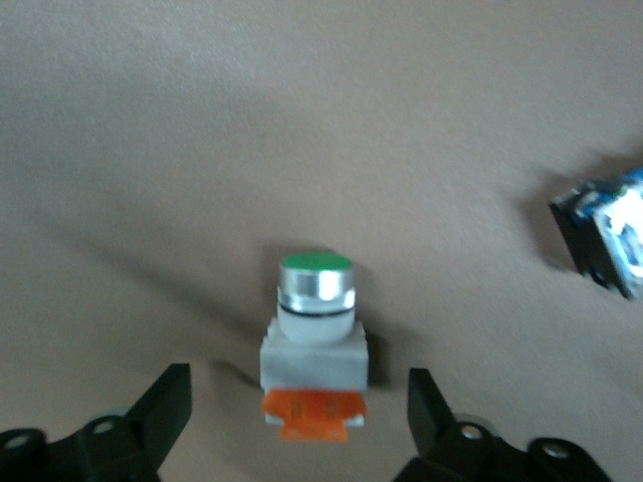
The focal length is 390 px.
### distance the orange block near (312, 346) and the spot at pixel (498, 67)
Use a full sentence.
From the orange block near (312, 346) to the spot at pixel (498, 67) it is 0.114 m.

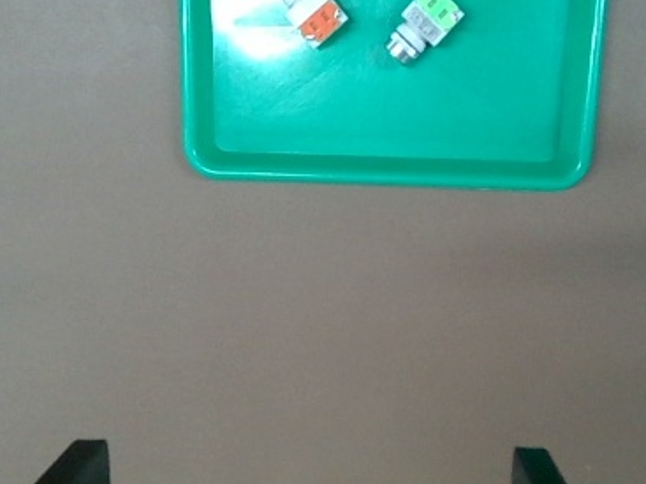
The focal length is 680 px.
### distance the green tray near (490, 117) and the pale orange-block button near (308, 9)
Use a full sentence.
From the green tray near (490, 117) to the pale orange-block button near (308, 9) it is 0.174 m.

